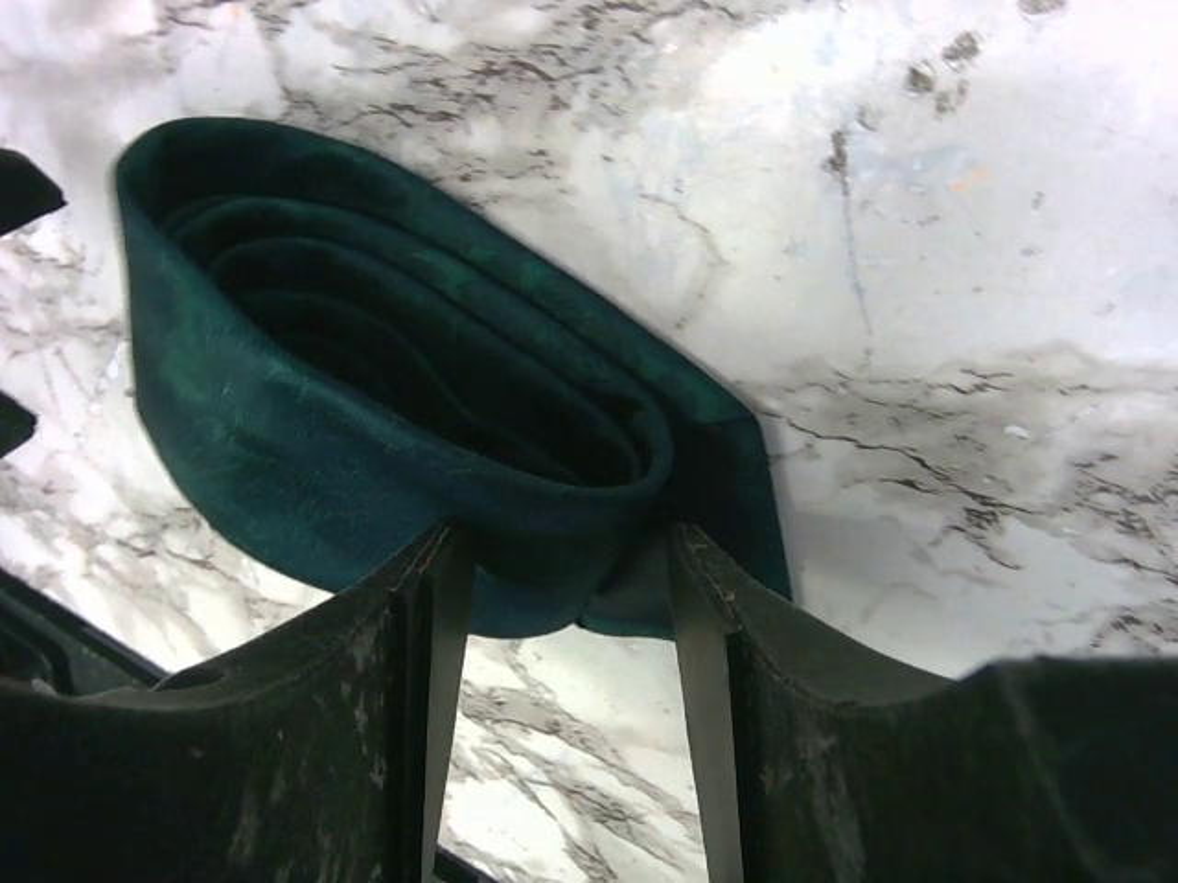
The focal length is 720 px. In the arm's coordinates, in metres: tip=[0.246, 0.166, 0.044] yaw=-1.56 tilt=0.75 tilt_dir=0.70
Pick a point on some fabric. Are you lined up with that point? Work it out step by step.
Fabric: pixel (365, 368)
Spot straight below the gripper: (566, 541)
Gap right in the image: about -0.058 m
Gap up in the image: about 0.031 m
Image right, in the arm's axes = (cos(yaw), sin(yaw)) = (cos(-1.56), sin(-1.56)) = (0.011, -1.000)
Image up, in the arm's axes = (-sin(yaw), cos(yaw)) = (1.000, 0.011)
Move = gap right * image right + gap up * image up = -0.058 * (0.011, -1.000) + 0.031 * (1.000, 0.011) = (0.030, 0.058) m
Target = tip + move = (0.246, 0.166) + (0.030, 0.058) = (0.276, 0.224) m
Length of the move = sqrt(0.030^2 + 0.058^2) = 0.065 m
Lined up (within 0.02 m)? 0.065 >= 0.02, so no
